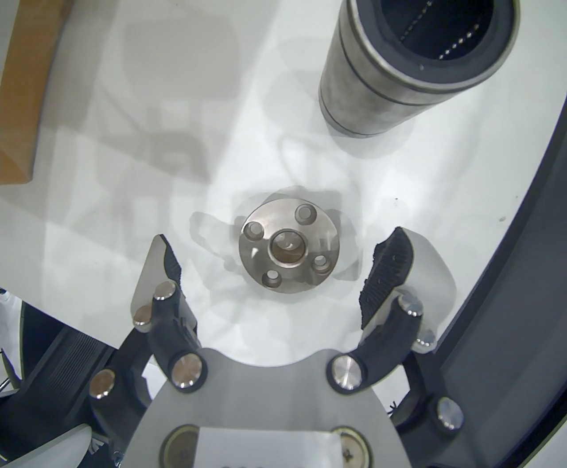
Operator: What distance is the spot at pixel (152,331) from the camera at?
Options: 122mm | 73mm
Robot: 73mm
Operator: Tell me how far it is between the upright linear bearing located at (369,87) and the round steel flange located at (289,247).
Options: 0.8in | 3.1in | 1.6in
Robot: 3.1in
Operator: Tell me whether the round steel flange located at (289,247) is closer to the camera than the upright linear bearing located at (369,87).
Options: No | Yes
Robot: No
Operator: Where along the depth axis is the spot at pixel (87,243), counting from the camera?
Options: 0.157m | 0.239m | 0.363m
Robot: 0.157m
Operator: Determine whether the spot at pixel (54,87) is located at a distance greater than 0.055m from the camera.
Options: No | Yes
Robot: Yes
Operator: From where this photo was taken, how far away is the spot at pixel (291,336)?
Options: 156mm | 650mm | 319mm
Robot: 156mm
